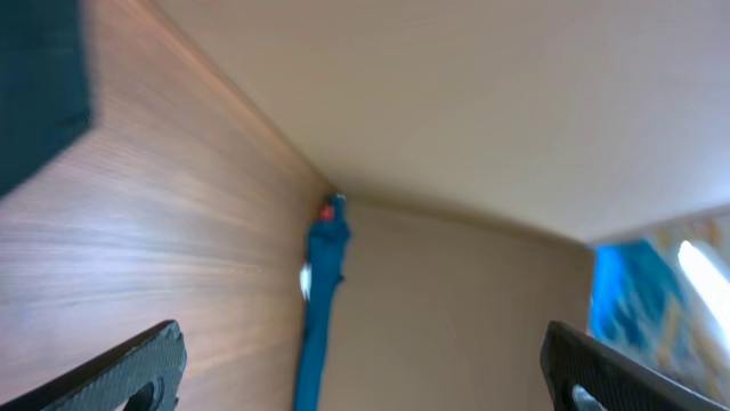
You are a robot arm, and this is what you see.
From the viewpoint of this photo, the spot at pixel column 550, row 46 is 29 centimeters away.
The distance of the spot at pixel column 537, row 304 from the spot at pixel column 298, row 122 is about 86 centimeters.
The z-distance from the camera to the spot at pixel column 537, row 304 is 105 centimeters.
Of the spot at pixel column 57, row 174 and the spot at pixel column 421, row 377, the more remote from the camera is the spot at pixel column 421, row 377.
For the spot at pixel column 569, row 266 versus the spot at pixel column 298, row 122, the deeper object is the spot at pixel column 569, row 266.
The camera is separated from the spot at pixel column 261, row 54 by 40 centimeters.
